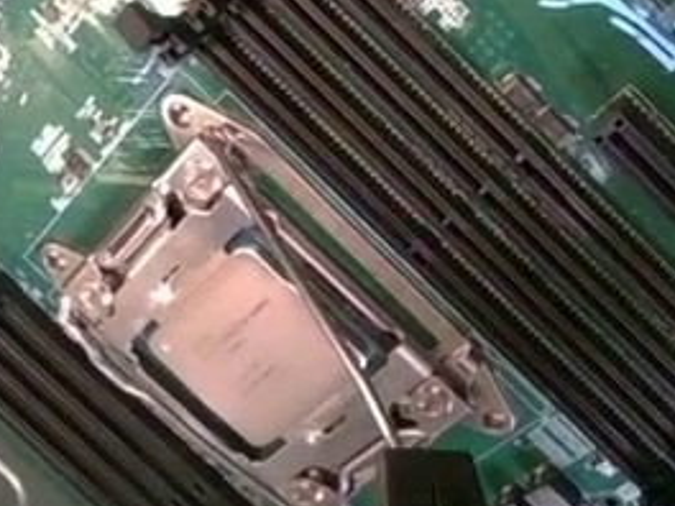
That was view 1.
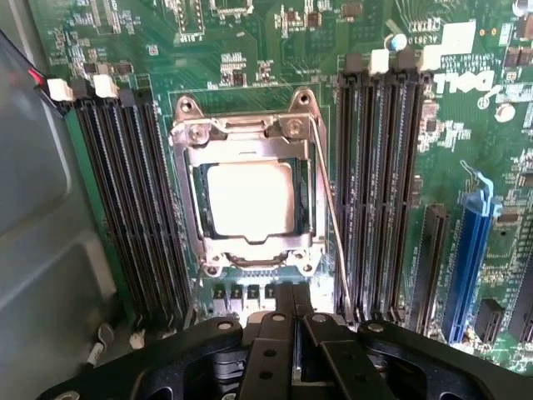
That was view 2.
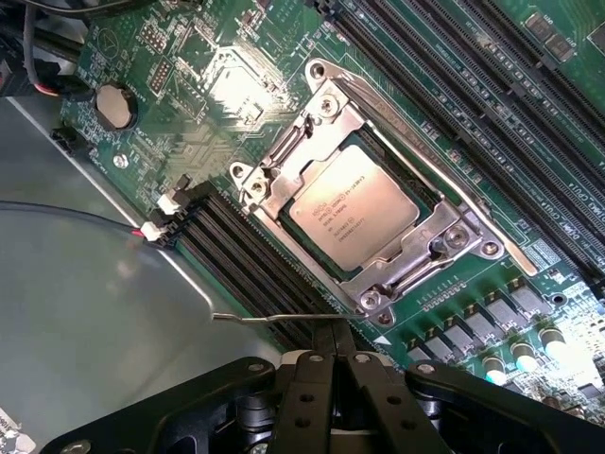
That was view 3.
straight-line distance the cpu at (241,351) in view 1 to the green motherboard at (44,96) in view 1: 73 millimetres
